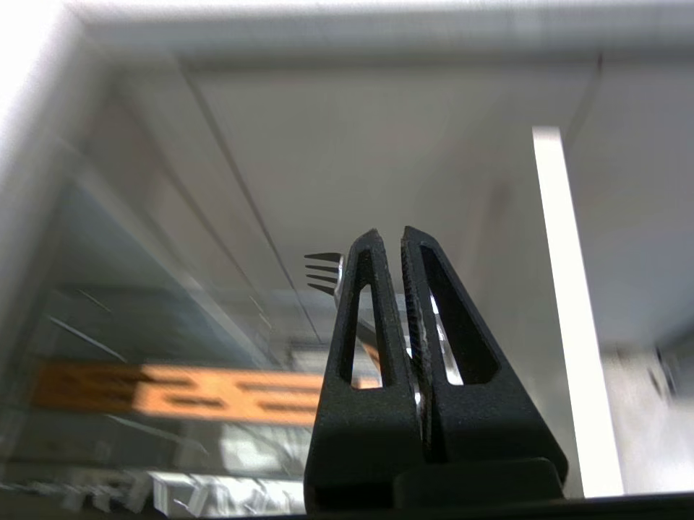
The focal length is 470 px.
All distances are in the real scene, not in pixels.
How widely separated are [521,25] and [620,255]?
372 mm

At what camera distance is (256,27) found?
12.74 inches

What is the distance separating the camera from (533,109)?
0.38 meters

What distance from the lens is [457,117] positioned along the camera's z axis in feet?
1.28

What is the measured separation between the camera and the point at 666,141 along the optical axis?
0.39 metres

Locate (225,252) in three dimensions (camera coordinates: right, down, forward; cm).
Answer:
(-15.1, -0.9, 58.3)

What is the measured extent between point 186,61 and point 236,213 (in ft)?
0.66

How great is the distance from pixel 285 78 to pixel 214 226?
23.7 cm

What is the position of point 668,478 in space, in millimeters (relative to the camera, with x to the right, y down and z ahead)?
(597, 407, 839)

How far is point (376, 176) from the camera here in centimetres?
46.5

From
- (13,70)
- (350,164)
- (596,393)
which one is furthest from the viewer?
(350,164)

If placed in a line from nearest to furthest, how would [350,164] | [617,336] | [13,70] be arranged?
[13,70] → [350,164] → [617,336]

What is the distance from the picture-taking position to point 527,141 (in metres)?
0.41

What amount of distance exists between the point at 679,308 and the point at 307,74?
0.66 m

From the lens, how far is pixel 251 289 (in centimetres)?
65.8

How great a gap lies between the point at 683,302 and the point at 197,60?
2.341 ft

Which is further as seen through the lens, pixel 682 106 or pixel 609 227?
pixel 609 227

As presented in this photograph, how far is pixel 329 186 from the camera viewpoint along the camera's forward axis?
482 millimetres

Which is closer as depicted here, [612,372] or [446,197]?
[446,197]

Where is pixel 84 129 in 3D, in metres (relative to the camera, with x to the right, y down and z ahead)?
(-0.180, -0.089, 0.325)

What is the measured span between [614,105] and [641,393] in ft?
2.52

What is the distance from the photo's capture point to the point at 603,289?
63.8cm

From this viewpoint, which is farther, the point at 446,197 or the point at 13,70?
the point at 446,197
